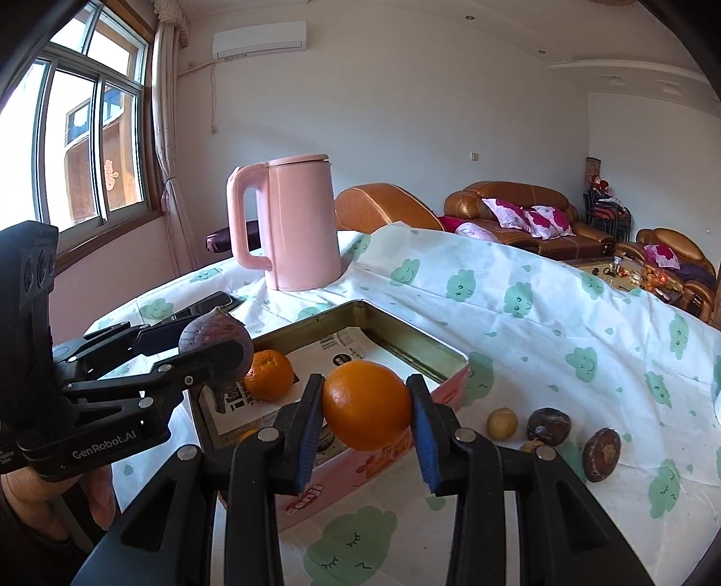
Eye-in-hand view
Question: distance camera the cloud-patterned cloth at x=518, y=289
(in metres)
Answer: about 0.356 metres

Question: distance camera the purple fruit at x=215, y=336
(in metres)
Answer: about 0.144 metres

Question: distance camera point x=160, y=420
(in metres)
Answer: about 0.080 metres

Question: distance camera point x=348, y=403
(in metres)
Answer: about 0.100 metres

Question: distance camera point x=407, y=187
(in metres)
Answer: about 2.423 metres

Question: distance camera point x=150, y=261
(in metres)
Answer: about 1.466 metres

